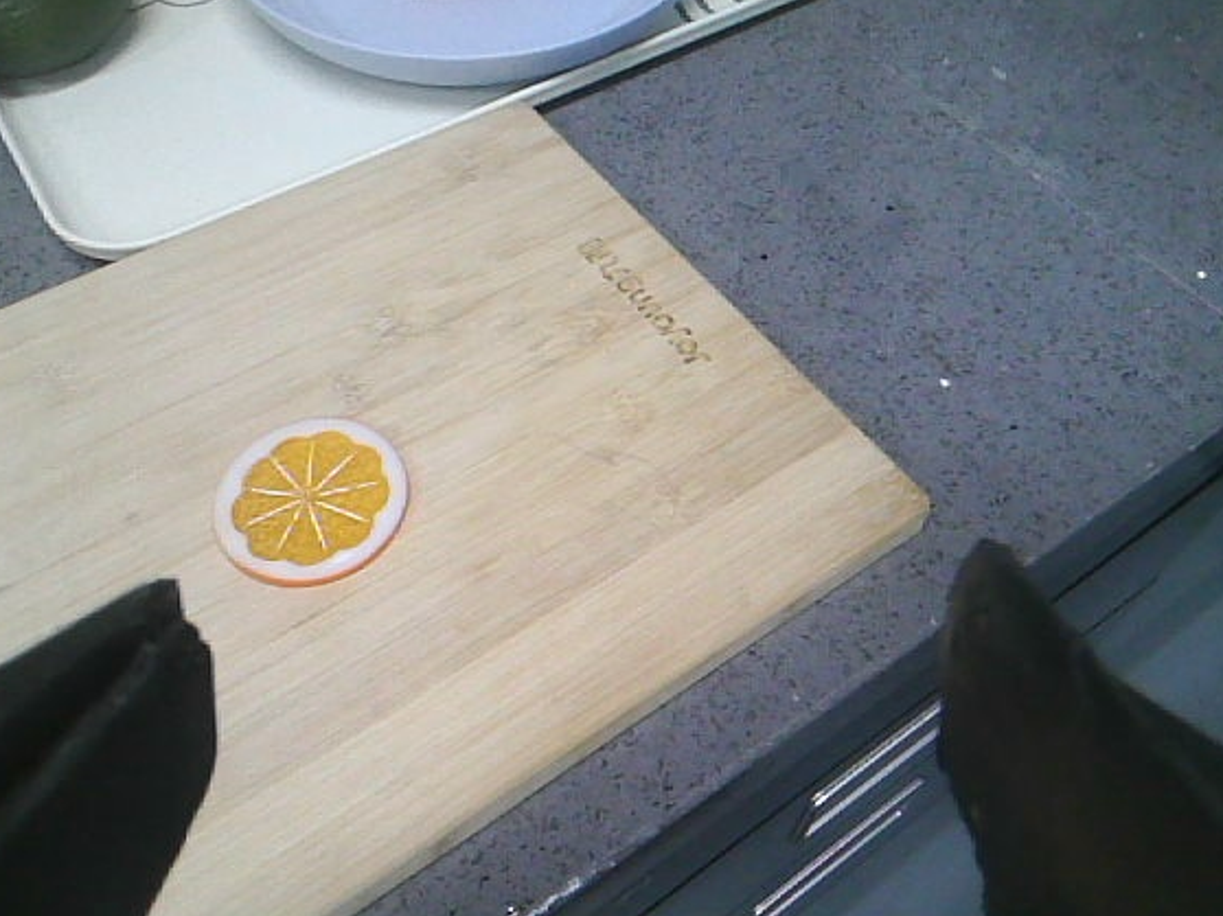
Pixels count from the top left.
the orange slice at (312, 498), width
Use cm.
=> My estimate is 5.7 cm.
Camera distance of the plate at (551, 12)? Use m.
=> Close to 0.498 m.
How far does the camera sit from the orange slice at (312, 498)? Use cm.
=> Close to 32.6 cm.
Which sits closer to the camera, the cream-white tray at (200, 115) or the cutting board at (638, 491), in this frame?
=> Closer: the cutting board
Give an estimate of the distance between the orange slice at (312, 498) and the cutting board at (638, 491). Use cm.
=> About 9.9 cm, straight-line.
